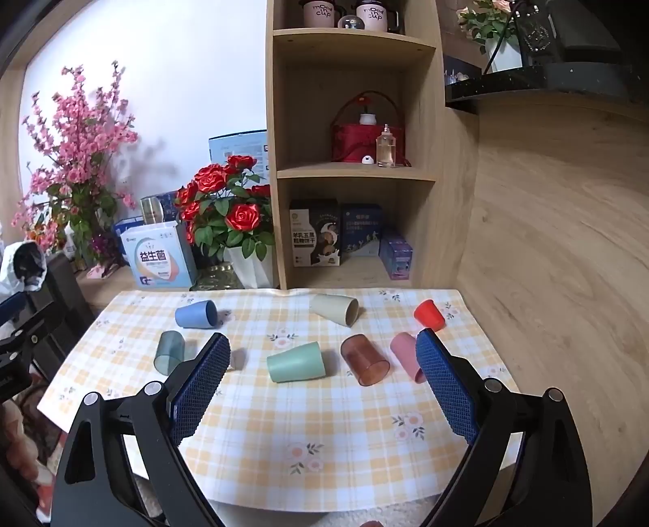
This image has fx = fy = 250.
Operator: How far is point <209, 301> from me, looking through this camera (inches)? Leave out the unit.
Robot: 23.6
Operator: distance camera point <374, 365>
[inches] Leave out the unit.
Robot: 17.3
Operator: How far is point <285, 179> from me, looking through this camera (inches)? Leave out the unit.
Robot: 27.3
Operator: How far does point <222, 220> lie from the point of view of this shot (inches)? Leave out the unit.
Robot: 23.1
